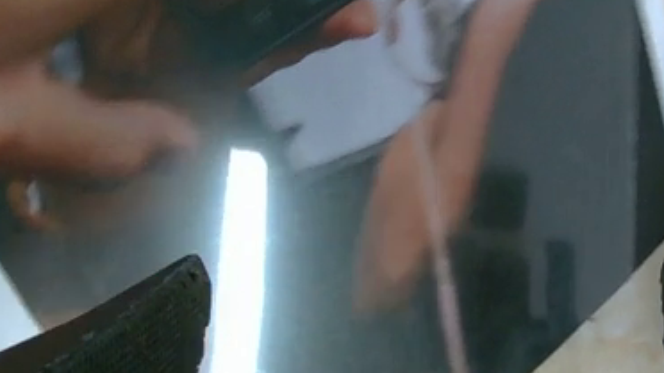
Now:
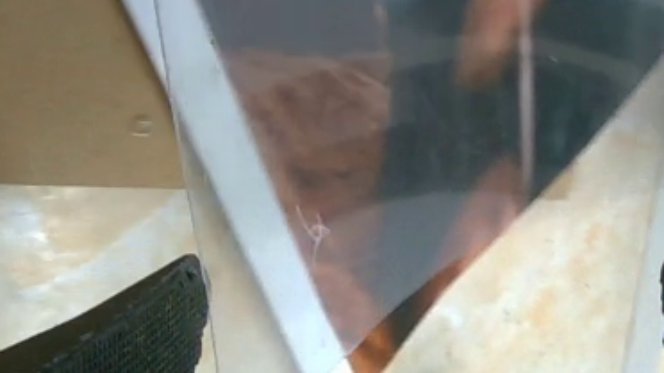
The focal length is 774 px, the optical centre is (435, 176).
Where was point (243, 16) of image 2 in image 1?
[67, 284]
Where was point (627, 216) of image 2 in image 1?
out of view
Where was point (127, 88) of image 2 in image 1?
out of view
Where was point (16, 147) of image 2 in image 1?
out of view
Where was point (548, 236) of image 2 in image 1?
out of view
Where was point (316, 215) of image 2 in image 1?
out of view
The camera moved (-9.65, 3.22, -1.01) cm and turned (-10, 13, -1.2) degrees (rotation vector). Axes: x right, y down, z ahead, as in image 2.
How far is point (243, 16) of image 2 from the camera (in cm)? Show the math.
Match in image 1: (67, 284)
Lens distortion: small
Corrected for the turn = (67, 284) rotated by (10, -13, 1.2) degrees = (-176, 143)
Disparity in x = -176 - 243 = -419 px
Pixels from centre = -176 - 435 = -611 px
Depth = (focal length · move right - pixels from centre · move ahead) / disparity = (774 · (-9.65) - (-611) · (-1.01)) / (-419) = (-7469.1 - 617.11) / (-419) = -8086.21 / (-419) = 19.3 cm
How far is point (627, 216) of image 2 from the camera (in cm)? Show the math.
Match in image 1: out of view, so can't triangulate
Depth by eye ≈ 41.0 cm
